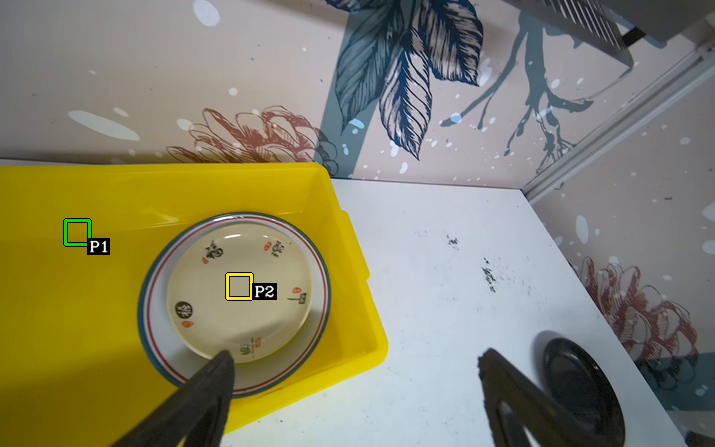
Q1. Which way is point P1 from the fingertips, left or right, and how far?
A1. left by 31.7 cm

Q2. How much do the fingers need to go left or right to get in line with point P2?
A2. left by 13.8 cm

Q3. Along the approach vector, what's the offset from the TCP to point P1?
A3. 19.4 cm

